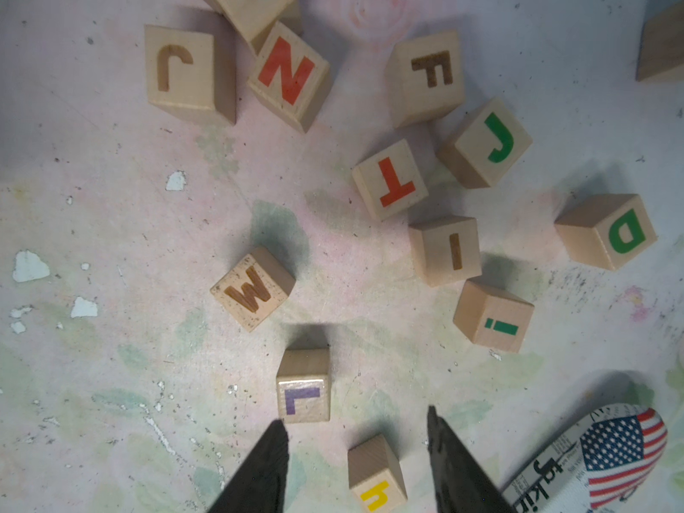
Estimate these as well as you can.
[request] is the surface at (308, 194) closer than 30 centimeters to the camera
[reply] yes
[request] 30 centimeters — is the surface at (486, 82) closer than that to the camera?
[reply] yes
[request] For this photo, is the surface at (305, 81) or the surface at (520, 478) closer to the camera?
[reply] the surface at (305, 81)
